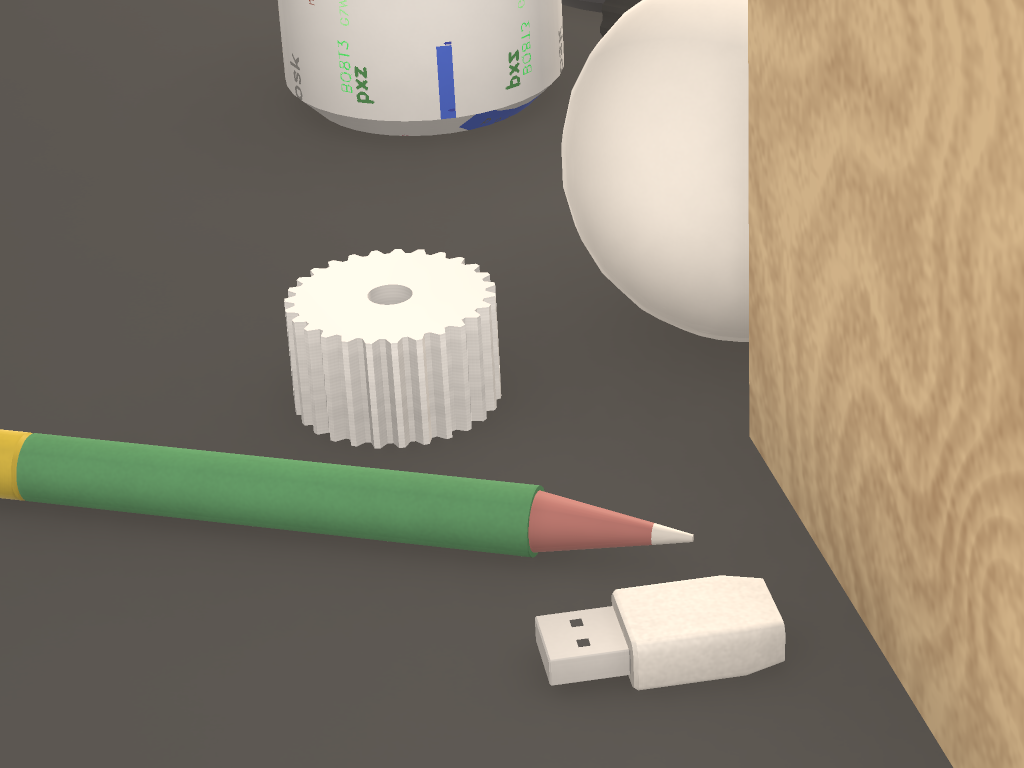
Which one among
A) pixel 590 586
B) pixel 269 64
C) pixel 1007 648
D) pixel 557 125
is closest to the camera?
pixel 1007 648

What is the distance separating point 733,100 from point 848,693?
0.108 meters

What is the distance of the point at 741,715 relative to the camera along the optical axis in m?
0.359

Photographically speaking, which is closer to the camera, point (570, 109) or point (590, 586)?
point (590, 586)

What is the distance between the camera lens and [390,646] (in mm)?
378

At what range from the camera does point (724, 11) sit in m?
0.426

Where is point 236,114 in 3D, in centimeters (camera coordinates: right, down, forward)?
(-6.2, -6.1, 56.7)

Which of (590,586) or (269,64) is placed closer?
(590,586)

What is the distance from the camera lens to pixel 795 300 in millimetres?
389

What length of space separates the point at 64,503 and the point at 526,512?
80mm

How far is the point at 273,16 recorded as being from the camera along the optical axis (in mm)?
622

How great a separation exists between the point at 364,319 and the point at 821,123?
100 millimetres

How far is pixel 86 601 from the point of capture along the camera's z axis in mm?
393

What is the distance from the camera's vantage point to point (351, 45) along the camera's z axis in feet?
1.764

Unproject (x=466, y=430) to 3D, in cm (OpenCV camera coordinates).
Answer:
(-0.8, 0.8, 43.5)

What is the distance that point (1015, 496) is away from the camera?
307 mm

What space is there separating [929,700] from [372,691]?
0.264 feet
